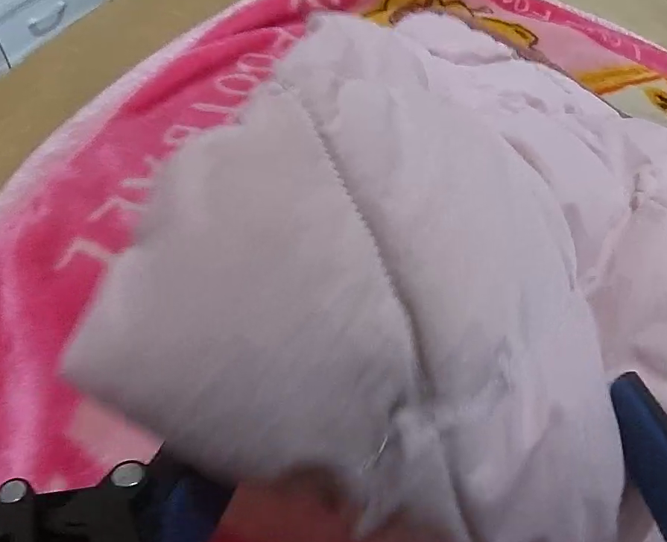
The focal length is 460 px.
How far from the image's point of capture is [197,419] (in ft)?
0.266

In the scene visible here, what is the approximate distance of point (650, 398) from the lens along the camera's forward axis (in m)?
0.085

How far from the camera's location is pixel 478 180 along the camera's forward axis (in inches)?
3.93

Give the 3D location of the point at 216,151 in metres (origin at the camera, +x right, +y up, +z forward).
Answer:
(-0.029, 0.028, 0.106)

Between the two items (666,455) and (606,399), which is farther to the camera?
(606,399)

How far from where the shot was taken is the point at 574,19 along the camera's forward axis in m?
0.543

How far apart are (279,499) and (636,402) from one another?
0.141 meters

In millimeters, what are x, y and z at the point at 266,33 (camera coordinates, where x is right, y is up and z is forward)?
(-75, 226, 402)

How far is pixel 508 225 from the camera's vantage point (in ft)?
0.317

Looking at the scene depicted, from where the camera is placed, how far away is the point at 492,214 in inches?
3.78

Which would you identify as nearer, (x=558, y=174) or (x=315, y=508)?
(x=558, y=174)

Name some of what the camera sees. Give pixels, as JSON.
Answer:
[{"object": "tan bed", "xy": [63, 31]}]

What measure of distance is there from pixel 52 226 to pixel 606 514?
0.988 ft

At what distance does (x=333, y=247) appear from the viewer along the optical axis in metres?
0.088

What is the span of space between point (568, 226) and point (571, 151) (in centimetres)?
4.1

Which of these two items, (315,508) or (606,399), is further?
(315,508)

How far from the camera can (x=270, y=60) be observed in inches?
15.09

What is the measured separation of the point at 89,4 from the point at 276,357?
1544 mm
